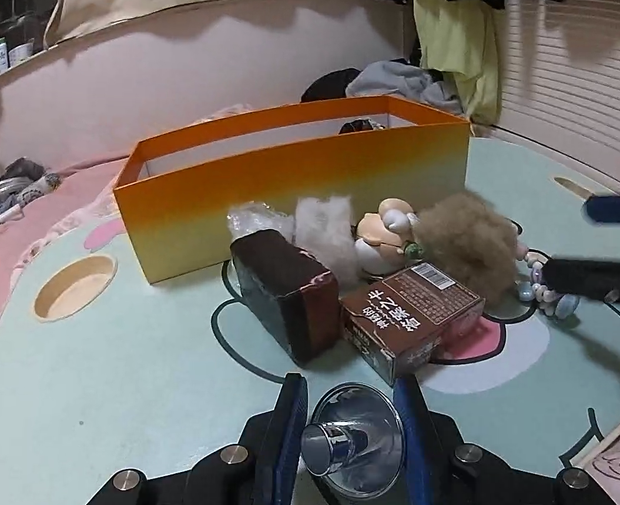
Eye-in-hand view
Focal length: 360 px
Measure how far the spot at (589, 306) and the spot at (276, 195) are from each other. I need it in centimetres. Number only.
19.7
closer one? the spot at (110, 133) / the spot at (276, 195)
spot at (276, 195)
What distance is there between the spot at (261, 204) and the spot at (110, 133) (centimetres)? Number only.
144.2
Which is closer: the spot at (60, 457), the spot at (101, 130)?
spot at (60, 457)
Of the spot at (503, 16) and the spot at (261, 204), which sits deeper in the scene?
spot at (503, 16)
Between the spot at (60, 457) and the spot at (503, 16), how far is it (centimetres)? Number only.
128.9
